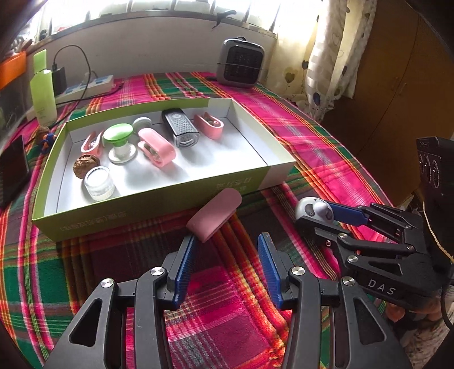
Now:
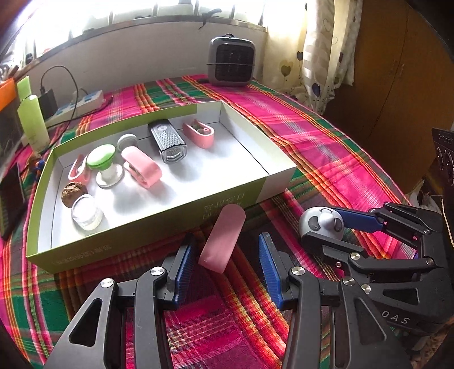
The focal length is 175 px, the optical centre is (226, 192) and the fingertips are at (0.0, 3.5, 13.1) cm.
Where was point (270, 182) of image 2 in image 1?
[272, 172]
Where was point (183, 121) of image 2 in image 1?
[195, 113]
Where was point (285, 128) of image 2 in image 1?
[285, 130]
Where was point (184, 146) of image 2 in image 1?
[196, 134]
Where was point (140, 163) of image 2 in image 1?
[156, 143]
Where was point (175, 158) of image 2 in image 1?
[187, 144]
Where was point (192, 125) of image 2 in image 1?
[203, 117]
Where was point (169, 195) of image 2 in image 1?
[181, 175]
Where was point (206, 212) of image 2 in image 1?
[217, 189]
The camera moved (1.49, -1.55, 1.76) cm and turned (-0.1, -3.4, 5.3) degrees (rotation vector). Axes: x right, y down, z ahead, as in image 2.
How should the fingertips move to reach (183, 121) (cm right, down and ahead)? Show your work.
In image 1: (195, 113)
Lens distortion: small
Without the rotation = (195, 113) rotated by (0.1, 3.4, -5.3) degrees = (198, 116)
Shift in x = 198 - 183 = 15 px
Pixels from centre = 198 - 226 = -28 px
Depth = (focal length * move right - pixels from centre * move ahead) / shift = (175 * 1.49 - (-28) * 1.76) / 15 = (260.75 - (-49.28)) / 15 = 310.03 / 15 = 20.7 cm
Right of the camera: about -5.5 cm
Down from the camera: about -9.1 cm
Offset = (right, down, depth) - fingertips = (-5.5, -9.1, 20.7) - (0.0, 3.5, 13.1) = (-5.5, -12.6, 7.6) cm
Between the fingers? no
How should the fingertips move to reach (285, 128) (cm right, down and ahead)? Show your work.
In image 1: (285, 130)
Lens distortion: small
Without the rotation = (285, 130) rotated by (0.1, 3.4, -5.3) degrees = (291, 123)
Shift in x = 291 - 285 = 6 px, too small to triangulate
Depth: about 26.1 cm
Right of the camera: about 9.6 cm
Down from the camera: about -10.5 cm
Offset = (right, down, depth) - fingertips = (9.6, -10.5, 26.1) - (0.0, 3.5, 13.1) = (9.6, -14.0, 13.0) cm
Between the fingers? no
